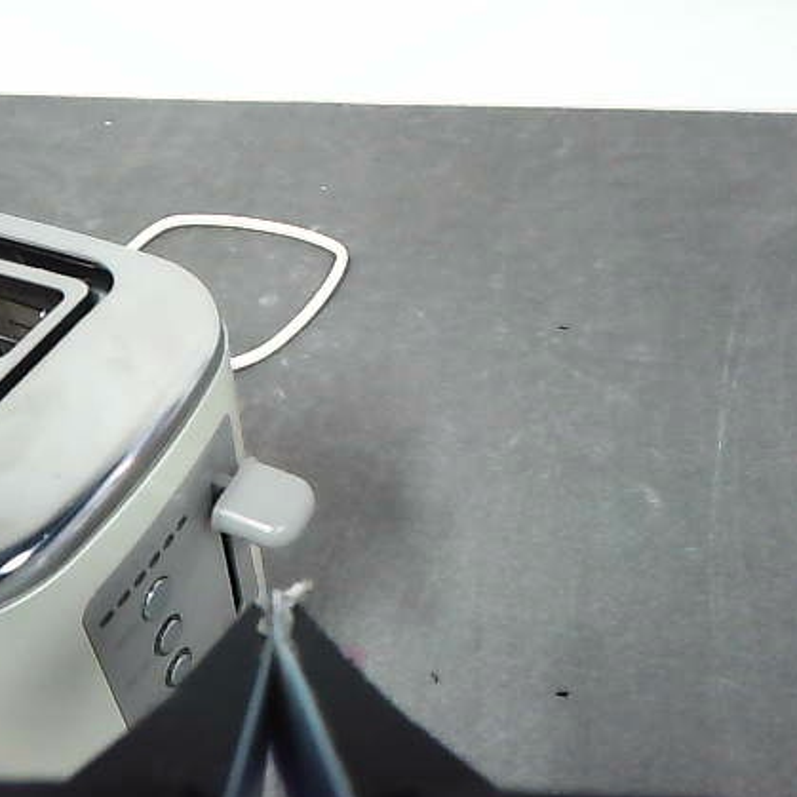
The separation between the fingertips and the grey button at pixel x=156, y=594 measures 13.6cm.
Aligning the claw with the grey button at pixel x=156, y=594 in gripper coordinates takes 4.0cm to the left and 6.3cm down.
